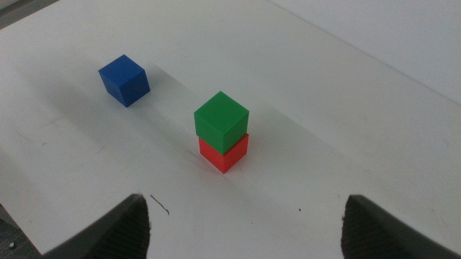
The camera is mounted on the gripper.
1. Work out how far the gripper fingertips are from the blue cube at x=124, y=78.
42.4 centimetres.
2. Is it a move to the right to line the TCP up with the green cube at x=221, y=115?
No.
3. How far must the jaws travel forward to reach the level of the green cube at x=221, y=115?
28.4 centimetres.
